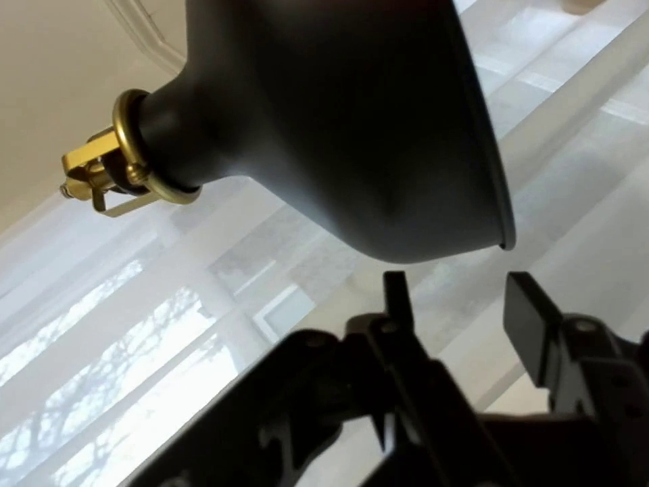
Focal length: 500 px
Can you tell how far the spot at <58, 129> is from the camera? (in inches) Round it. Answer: The spot at <58, 129> has a depth from the camera of 61 in.
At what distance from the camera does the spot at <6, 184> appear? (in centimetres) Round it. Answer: The z-distance from the camera to the spot at <6, 184> is 154 cm.
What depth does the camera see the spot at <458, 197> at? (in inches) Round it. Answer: From where the picture was taken, the spot at <458, 197> is about 6 in away.
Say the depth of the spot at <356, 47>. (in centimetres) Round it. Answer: From the lens, the spot at <356, 47> is about 14 cm away.
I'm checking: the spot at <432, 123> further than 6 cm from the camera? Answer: yep
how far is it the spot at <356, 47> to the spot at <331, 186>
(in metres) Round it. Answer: The actual distance between the spot at <356, 47> and the spot at <331, 186> is close to 0.05 m.
